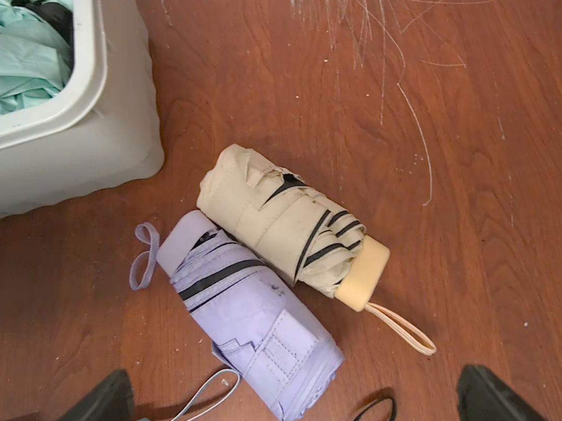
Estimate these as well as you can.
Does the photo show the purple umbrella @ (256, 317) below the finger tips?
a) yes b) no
b
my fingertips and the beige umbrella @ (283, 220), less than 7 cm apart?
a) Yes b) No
b
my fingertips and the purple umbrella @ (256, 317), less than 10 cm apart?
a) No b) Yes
a
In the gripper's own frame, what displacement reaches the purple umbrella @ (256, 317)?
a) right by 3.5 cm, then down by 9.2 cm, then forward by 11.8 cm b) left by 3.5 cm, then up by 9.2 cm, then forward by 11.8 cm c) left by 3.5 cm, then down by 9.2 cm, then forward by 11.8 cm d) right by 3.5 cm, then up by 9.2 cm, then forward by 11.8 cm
c
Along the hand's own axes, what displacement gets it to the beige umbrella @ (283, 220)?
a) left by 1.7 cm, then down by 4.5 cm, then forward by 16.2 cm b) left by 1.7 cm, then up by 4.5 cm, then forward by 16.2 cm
a
